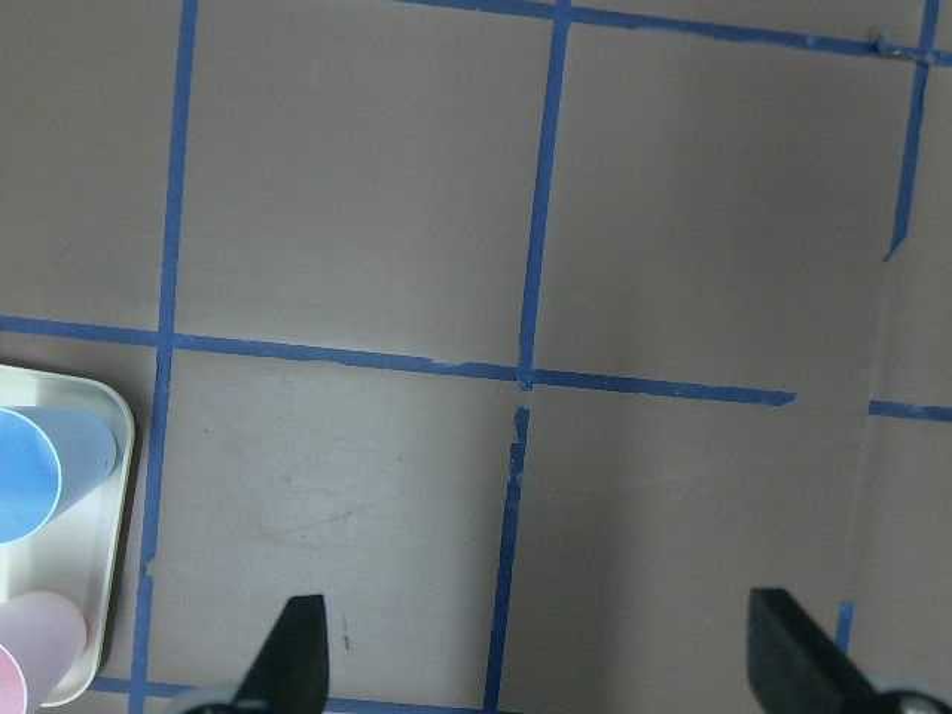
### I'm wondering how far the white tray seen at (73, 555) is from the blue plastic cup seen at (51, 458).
0.068 metres

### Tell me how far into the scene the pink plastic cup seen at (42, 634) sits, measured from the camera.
0.414 metres

